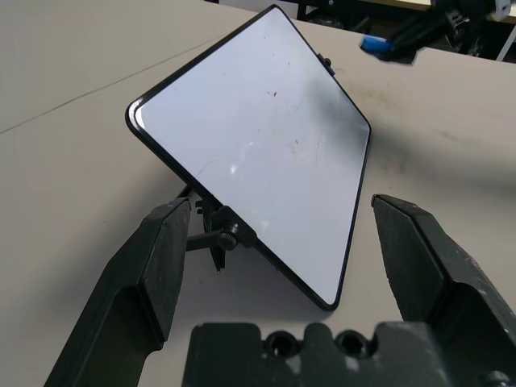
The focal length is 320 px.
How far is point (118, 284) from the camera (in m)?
0.07
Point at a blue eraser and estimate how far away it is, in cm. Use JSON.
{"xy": [372, 43], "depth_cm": 33.9}
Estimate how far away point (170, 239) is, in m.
0.10
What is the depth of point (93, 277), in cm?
24.4
